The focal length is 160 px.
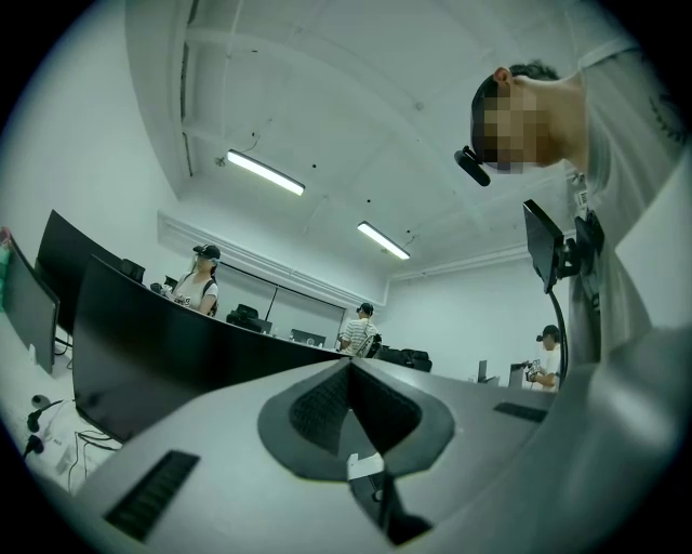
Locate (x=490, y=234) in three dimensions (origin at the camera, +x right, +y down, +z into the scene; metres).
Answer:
(2.703, -0.825, 2.430)

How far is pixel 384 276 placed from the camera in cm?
444.2

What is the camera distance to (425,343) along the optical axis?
9.795 feet

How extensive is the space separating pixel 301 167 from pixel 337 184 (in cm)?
67.0

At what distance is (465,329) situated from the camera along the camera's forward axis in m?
2.453

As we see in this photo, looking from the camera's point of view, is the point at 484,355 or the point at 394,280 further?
the point at 394,280

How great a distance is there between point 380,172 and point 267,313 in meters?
3.285

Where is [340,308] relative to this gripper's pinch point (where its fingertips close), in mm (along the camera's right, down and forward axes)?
(-166, 716, 3898)

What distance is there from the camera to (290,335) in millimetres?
3042

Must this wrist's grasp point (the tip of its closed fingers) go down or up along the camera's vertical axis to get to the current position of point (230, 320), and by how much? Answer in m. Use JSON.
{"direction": "down", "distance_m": 0.526}

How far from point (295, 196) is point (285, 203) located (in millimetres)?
330

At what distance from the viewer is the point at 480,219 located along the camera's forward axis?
2251 mm

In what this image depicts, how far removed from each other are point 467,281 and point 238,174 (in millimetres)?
4839

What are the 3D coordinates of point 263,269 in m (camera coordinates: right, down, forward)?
(-1.637, -0.160, 3.011)

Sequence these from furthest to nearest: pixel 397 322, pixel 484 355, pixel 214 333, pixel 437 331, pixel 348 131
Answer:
pixel 397 322, pixel 437 331, pixel 484 355, pixel 348 131, pixel 214 333

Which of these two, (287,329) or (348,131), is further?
(287,329)

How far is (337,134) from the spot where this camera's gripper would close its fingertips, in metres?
2.520

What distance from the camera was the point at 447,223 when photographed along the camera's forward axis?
2.613m

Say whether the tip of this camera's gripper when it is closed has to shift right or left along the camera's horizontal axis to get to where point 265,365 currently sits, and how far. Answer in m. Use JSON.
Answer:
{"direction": "left", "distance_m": 0.174}

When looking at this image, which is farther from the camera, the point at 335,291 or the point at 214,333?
the point at 335,291

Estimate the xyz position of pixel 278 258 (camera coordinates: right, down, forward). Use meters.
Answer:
(-1.406, -0.414, 3.220)

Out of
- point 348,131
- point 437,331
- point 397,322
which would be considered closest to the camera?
point 348,131

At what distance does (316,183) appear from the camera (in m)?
2.563

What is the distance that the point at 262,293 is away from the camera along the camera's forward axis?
125.39 inches

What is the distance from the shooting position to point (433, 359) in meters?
2.726

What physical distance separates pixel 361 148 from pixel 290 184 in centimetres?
107.9

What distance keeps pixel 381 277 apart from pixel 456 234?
2.180 m
